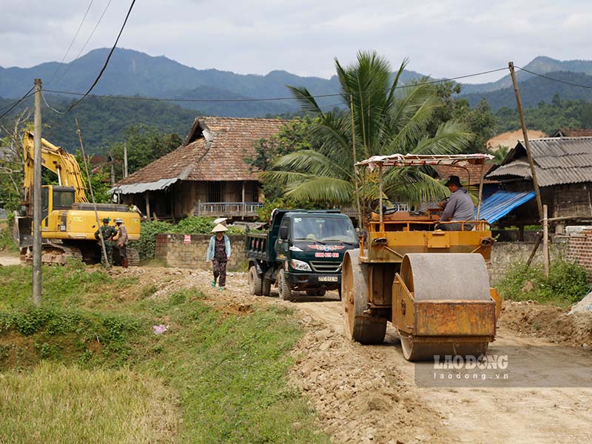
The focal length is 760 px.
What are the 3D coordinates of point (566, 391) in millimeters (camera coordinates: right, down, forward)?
(3041, 1901, 8549)

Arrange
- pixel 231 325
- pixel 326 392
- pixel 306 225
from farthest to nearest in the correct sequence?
pixel 306 225 > pixel 231 325 > pixel 326 392

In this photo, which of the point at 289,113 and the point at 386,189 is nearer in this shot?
the point at 386,189

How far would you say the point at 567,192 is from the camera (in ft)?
101

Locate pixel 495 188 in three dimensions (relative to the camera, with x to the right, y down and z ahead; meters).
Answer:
(8.92, -1.51, 34.04)

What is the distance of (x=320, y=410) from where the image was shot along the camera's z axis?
8.96 meters

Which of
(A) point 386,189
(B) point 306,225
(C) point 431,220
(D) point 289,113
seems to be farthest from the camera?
(D) point 289,113

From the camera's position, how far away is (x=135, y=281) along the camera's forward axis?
24003 millimetres

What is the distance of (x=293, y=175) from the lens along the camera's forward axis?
27.2 metres

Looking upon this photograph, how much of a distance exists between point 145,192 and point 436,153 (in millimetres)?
19995

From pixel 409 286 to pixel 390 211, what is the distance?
2044 millimetres

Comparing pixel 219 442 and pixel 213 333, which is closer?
pixel 219 442

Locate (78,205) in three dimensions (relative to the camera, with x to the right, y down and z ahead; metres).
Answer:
(-7.76, -0.59, 27.33)

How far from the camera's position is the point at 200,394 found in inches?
482

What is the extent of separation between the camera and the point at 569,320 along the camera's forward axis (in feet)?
43.6

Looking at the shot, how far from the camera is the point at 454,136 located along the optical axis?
25730 millimetres

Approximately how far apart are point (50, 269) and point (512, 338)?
1772 cm

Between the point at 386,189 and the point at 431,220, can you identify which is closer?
the point at 431,220

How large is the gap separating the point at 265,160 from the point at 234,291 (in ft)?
59.6

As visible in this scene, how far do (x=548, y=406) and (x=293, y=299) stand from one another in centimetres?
1145

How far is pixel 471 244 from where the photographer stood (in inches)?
411

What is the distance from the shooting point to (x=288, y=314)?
15393mm

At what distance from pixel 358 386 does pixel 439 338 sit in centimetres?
119
